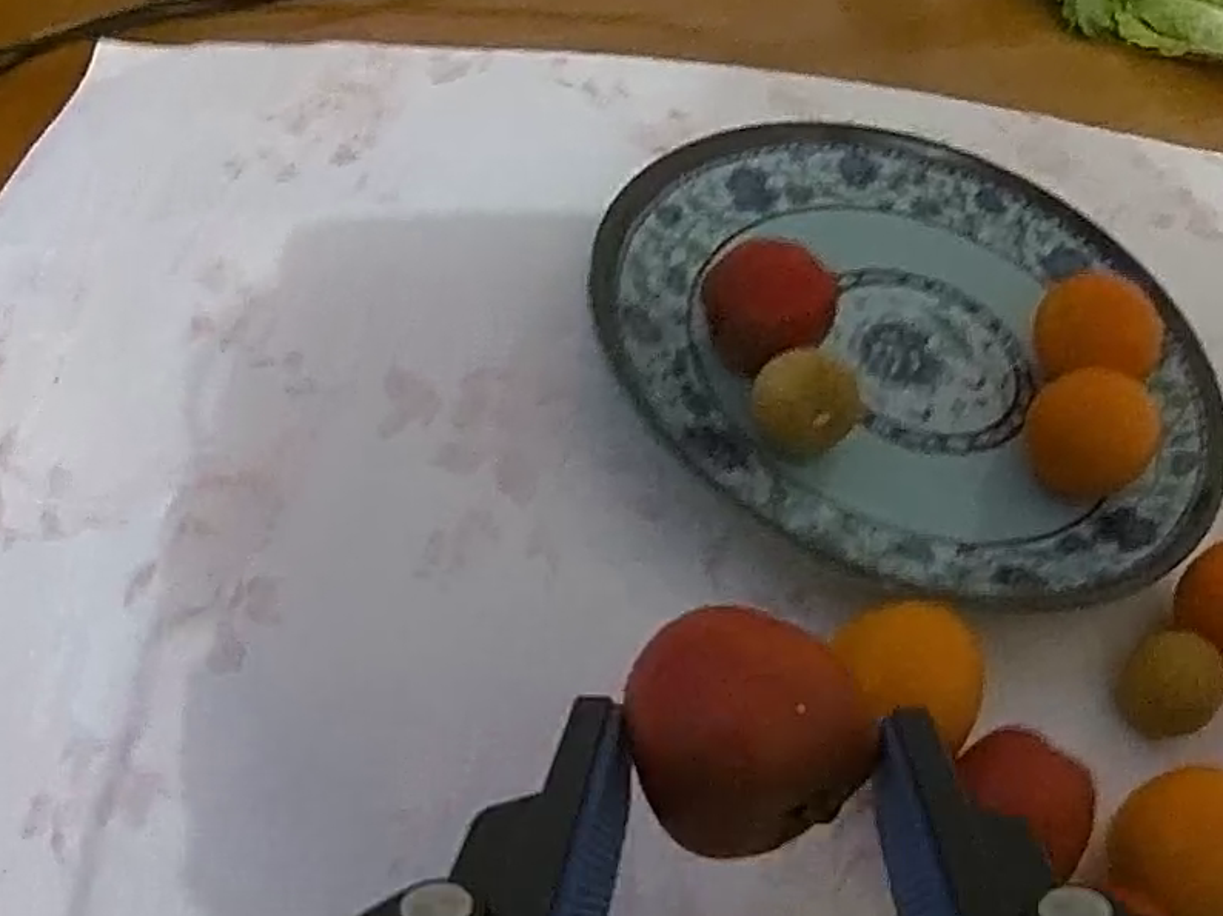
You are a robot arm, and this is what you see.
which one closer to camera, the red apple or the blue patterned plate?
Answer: red apple
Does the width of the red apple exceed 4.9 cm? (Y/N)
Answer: N
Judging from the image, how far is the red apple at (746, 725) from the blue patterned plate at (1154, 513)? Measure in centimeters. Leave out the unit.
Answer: 15.3
